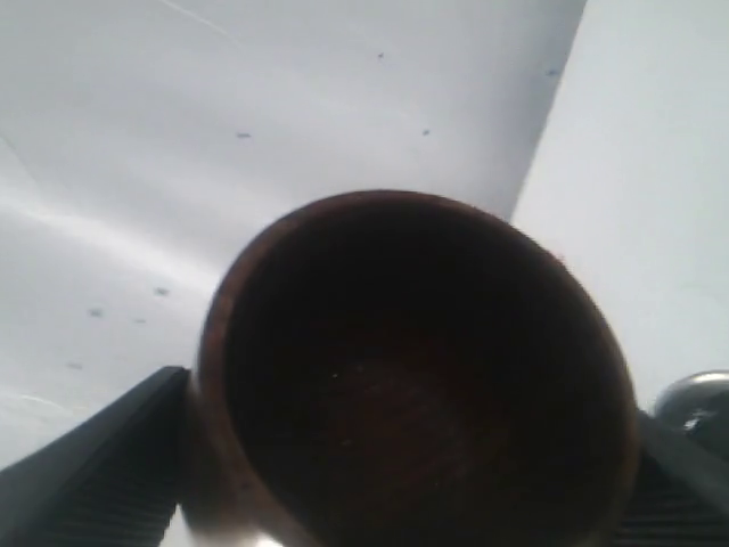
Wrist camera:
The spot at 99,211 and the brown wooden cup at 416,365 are 45.6 centimetres apart.
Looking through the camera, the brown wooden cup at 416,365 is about 13.9 centimetres away.
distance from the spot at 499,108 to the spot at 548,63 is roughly 6.2 centimetres
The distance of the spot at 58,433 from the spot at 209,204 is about 31.1 centimetres.
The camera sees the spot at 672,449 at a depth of 8.4 centimetres.
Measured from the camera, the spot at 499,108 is 56.2 centimetres away.
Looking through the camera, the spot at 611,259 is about 43.9 centimetres away.
